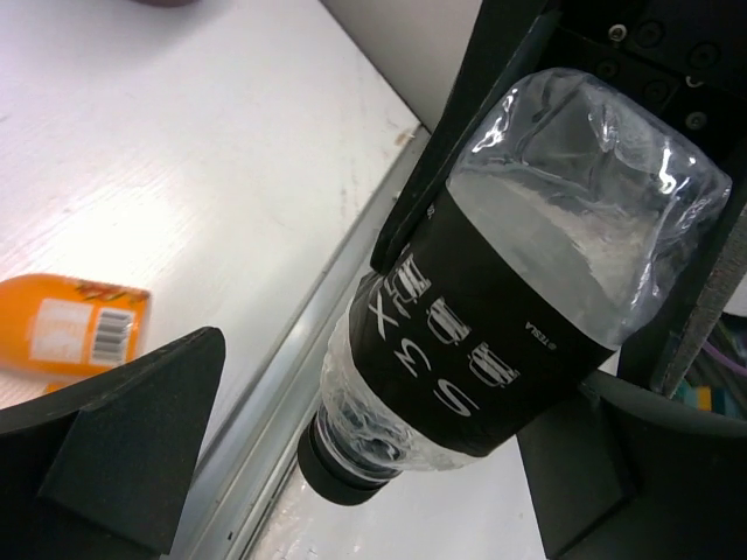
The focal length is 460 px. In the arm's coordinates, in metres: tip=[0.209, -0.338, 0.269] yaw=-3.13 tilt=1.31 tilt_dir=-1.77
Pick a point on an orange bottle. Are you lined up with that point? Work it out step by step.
Orange bottle: at (68, 329)
Going straight down, the gripper lands at: (358, 336)
Offset right in the picture ≈ -0.069 m
Offset up in the picture ≈ 0.033 m
Picture right, in the arm's axes = (cos(yaw), sin(yaw)) = (cos(-3.13), sin(-3.13)) = (-1.000, -0.012)
Picture up, in the arm's axes = (-sin(yaw), cos(yaw)) = (0.012, -1.000)
Move = offset right × picture right + offset up × picture up = -0.069 × (-1.000, -0.012) + 0.033 × (0.012, -1.000) = (0.069, -0.032) m
Goal = tip + move = (0.209, -0.338) + (0.069, -0.032) = (0.278, -0.370) m
Distance to move = √(0.069² + (-0.032)²) = 0.076 m
Lined up (within 0.02 m)? 0.076 ≥ 0.02, so no
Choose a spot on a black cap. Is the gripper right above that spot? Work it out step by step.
Black cap: at (328, 477)
Going straight down, the gripper lands at: (358, 336)
Offset right in the picture ≈ -0.003 m
Offset up in the picture ≈ -0.043 m
Picture right, in the arm's axes = (cos(yaw), sin(yaw)) = (cos(-3.13), sin(-3.13)) = (-1.000, -0.012)
Picture up, in the arm's axes = (-sin(yaw), cos(yaw)) = (0.012, -1.000)
Move = offset right × picture right + offset up × picture up = -0.003 × (-1.000, -0.012) + (-0.043) × (0.012, -1.000) = (0.002, 0.043) m
Goal = tip + move = (0.209, -0.338) + (0.002, 0.043) = (0.211, -0.295) m
Distance to move = √(0.002² + 0.043²) = 0.043 m
Lined up (within 0.02 m)? 0.043 ≥ 0.02, so no
